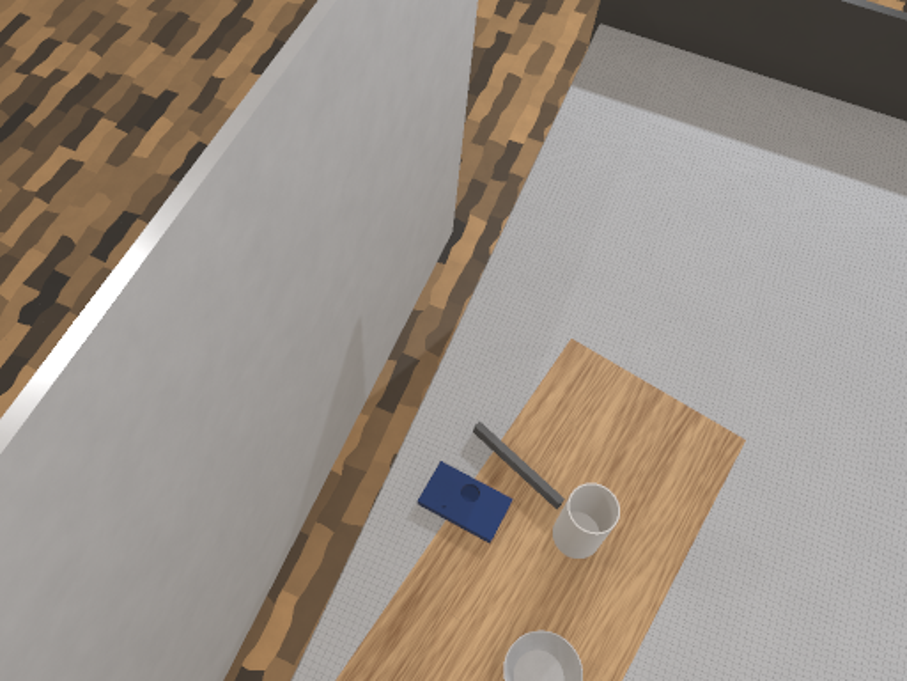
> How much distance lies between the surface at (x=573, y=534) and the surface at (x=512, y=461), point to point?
About 0.141 metres.
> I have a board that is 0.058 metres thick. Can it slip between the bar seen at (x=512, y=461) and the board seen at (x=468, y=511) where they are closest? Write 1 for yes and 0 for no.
0
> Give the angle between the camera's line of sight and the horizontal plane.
About 60°.
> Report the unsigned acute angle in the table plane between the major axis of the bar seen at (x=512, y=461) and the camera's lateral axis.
About 44°.
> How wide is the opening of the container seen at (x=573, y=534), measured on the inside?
About 0.059 metres.
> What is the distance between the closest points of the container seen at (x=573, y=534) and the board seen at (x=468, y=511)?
About 0.062 metres.
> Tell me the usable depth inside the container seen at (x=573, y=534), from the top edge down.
About 0.100 metres.
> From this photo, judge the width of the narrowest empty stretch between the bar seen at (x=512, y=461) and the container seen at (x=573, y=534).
About 0.010 metres.
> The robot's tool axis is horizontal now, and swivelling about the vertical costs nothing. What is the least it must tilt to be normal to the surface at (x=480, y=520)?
About 89°.
